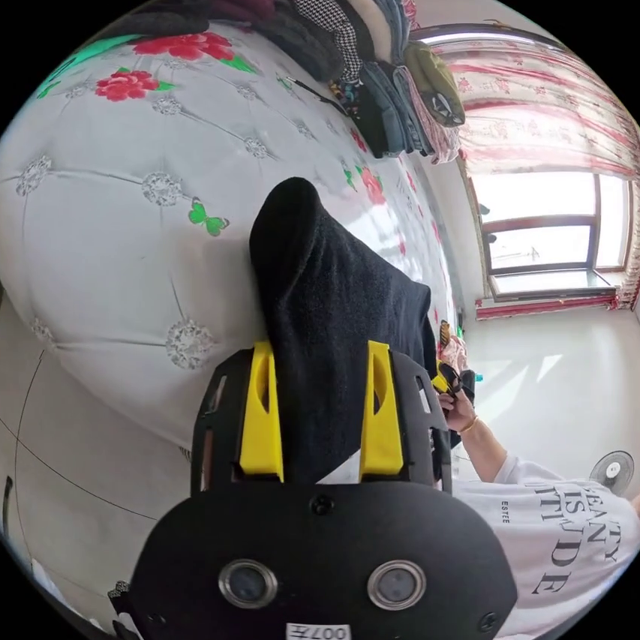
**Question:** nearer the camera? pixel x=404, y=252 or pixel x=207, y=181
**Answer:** Pixel x=207, y=181.

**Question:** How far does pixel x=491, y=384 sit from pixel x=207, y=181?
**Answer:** About 2389mm.

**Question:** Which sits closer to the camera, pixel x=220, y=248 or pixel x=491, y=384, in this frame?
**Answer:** Pixel x=220, y=248.

